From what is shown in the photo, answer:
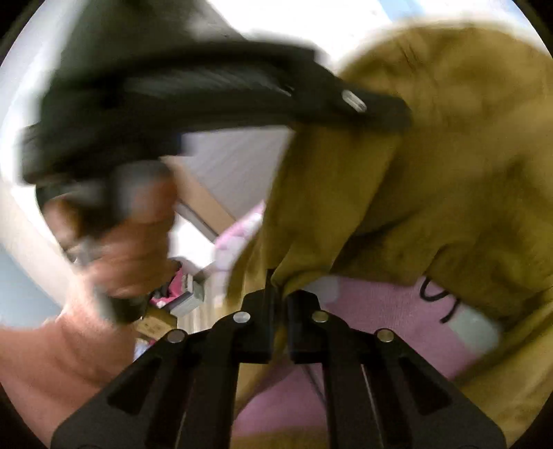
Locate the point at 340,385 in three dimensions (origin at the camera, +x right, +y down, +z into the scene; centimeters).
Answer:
(1.9, 4.6, 4.9)

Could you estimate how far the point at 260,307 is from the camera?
0.096 metres

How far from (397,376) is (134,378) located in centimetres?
8.7

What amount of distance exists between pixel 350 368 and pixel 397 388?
0.060 feet

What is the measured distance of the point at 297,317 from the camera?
3.55 inches

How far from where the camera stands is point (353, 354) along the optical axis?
6.1 cm

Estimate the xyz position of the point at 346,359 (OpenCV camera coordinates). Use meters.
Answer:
(0.023, 0.044, 0.059)

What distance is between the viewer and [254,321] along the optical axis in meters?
0.086

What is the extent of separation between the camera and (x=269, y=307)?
9.6 cm

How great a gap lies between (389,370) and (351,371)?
0.048 feet

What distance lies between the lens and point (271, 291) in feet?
0.353

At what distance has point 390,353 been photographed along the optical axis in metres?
0.060

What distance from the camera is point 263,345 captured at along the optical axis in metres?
0.074
